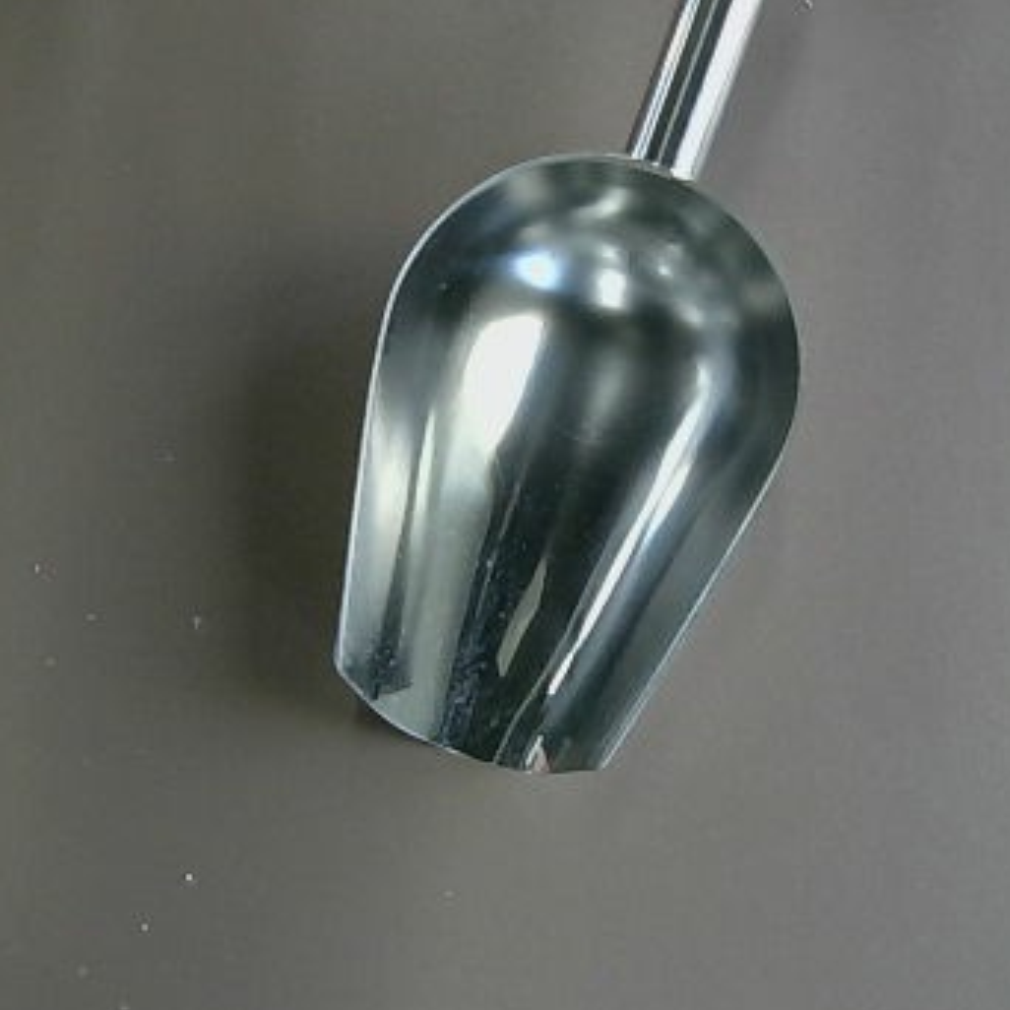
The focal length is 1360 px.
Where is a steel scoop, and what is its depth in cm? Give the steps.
Position in the image: (583, 391)
Endpoints: (423, 238), (788, 308)
Size in the image = √((788 − 423)² + (308 − 238)²) = 372 px
True size ≈ 8.4 cm
Depth = focal length × true size ÷ size in the image = 1360 × 8.4 ÷ 372 = 30.7 cm
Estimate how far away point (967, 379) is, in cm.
34.7
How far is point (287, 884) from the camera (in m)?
0.34
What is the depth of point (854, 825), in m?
0.34
